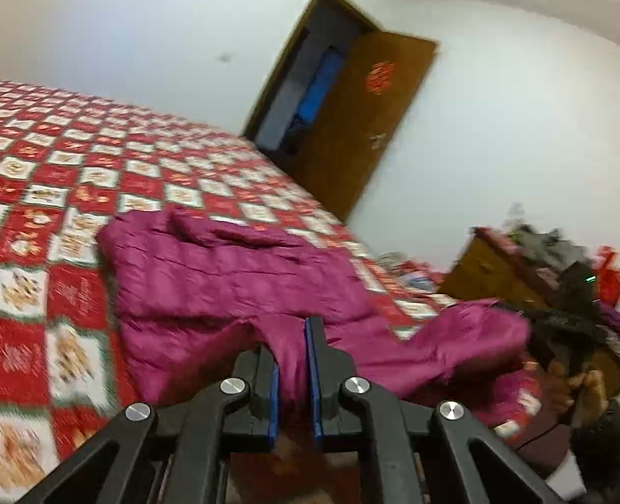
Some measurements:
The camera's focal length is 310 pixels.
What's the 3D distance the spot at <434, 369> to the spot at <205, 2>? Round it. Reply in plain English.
A straight line from the spot at <434, 369> to the spot at <205, 2> would be 2.3 m long.
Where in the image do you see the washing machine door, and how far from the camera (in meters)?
The camera can't see the washing machine door from here.
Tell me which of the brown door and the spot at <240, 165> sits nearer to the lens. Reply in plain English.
In the depth comparison of the brown door and the spot at <240, 165>, the closer one is the spot at <240, 165>.
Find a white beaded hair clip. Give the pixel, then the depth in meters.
I don't see a white beaded hair clip.
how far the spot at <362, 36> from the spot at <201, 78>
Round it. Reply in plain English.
The spot at <362, 36> and the spot at <201, 78> are 1.6 m apart.
